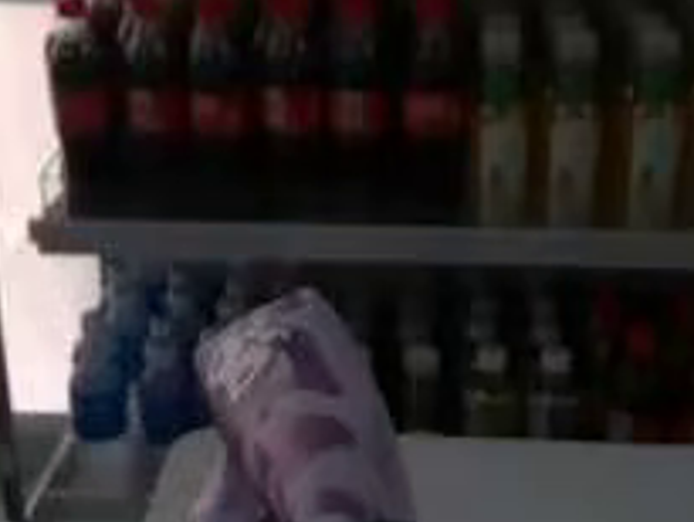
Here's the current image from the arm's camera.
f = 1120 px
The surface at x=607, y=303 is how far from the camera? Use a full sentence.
The surface at x=607, y=303 is at a depth of 1245 mm.
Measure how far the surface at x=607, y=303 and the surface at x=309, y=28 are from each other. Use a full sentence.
The segment joining the surface at x=607, y=303 and the surface at x=309, y=28 has a length of 441 mm.
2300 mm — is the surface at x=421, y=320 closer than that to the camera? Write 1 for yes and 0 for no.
1
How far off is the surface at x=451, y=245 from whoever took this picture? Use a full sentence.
The distance from the camera to the surface at x=451, y=245 is 1139 mm.
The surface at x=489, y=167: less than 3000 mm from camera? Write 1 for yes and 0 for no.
1
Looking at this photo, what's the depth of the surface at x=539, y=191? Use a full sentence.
The camera's distance to the surface at x=539, y=191 comes out to 1144 mm.
